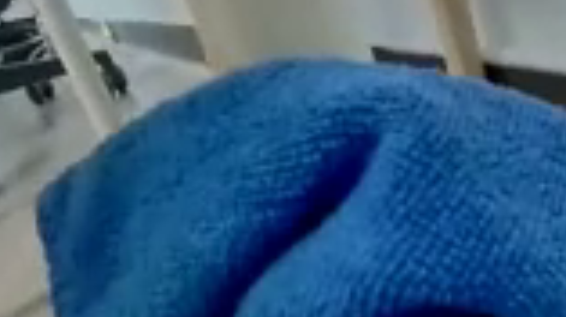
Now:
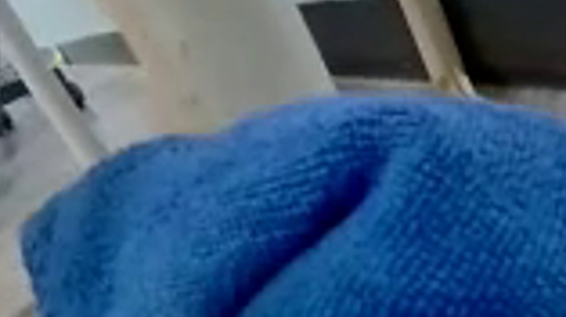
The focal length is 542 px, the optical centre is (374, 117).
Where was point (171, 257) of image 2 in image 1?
moved
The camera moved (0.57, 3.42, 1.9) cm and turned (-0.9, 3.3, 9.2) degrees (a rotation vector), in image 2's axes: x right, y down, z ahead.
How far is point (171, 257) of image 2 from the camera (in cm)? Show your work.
Match in image 1: it moved, so can't triangulate
Depth ≈ 8.5 cm
